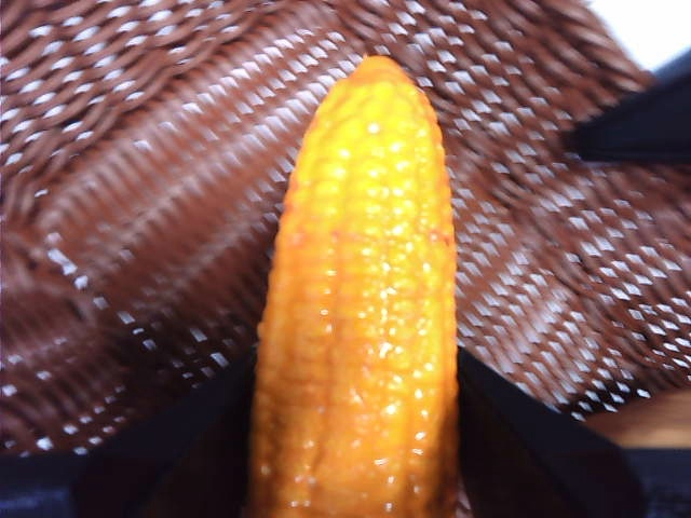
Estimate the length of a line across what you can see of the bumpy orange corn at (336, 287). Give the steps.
True span: about 4.2 cm
Edges: (269, 286), (454, 289)
Span in the image = sqrt((454 - 269)^2 + (289 - 286)^2) = 185 px
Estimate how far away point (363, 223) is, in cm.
10.0
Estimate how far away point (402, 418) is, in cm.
9.5
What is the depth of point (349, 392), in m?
0.09
